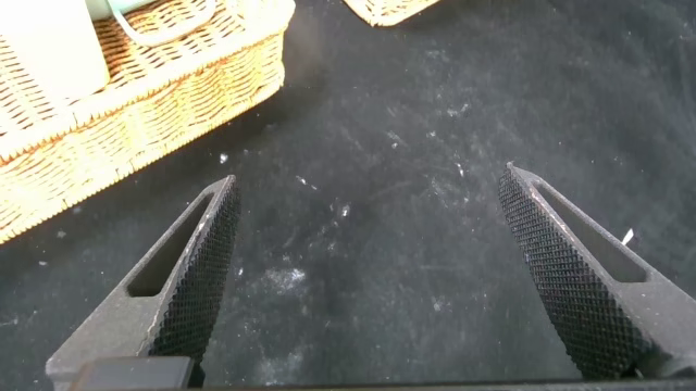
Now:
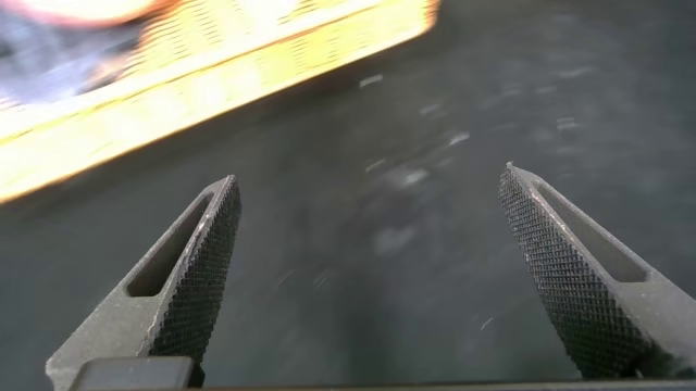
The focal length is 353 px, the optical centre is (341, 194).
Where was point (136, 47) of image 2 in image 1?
out of view
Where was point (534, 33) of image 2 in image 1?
[402, 74]
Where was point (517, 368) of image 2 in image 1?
out of view
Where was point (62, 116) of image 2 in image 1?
out of view
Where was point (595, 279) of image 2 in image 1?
on the gripper
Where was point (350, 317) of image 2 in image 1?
out of view
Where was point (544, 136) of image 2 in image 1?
[436, 189]
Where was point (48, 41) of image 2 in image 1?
out of view
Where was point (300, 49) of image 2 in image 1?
[93, 144]
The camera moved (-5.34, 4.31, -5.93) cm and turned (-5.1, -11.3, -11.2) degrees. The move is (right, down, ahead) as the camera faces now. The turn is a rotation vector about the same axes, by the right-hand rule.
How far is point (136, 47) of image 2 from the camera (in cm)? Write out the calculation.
Match in image 1: out of view, so can't triangulate
Estimated depth ≈ 27.8 cm
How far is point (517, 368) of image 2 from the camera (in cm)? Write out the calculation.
Match in image 1: out of view, so can't triangulate
Estimated depth ≈ 24.4 cm
